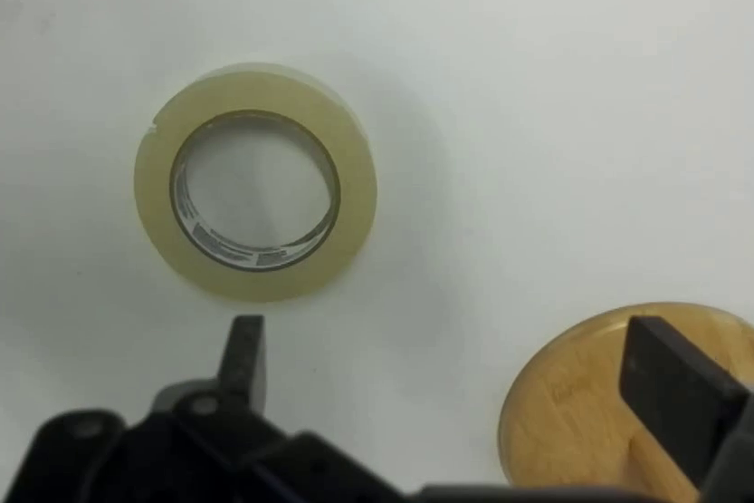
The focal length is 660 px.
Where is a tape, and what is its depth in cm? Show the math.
Pixel: (357, 188)
Opposite edges: (150, 127), (364, 243)
Size in pixels = sqrt((364 - 150)**2 + (243 - 127)**2) = 243 px
Physical size ~ 11.6 cm
Distance from the camera = focal length * physical size / size in pixels = 660 * 11.6 / 243 = 31.5 cm
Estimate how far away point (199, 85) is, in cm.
29.8
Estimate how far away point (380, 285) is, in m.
0.360
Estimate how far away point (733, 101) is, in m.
0.312
